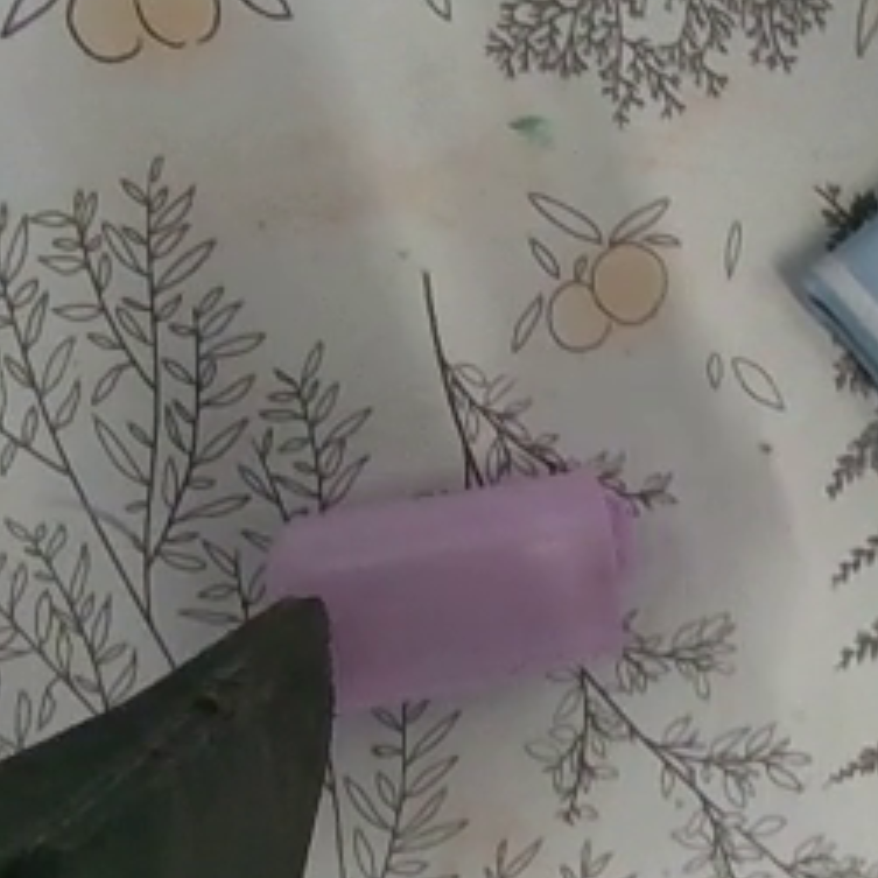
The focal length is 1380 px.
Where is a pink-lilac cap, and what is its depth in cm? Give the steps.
Position in the image: (449, 589)
Edges: (441, 496), (474, 696)
Apparent size = sqrt((474 - 441)^2 + (696 - 496)^2) = 203 px
Physical size: about 2.4 cm
Depth = focal length * physical size / apparent size = 1380 * 2.4 / 203 = 16.3 cm
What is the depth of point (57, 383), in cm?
15.8
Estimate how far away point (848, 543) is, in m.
0.19
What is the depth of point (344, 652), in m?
0.15
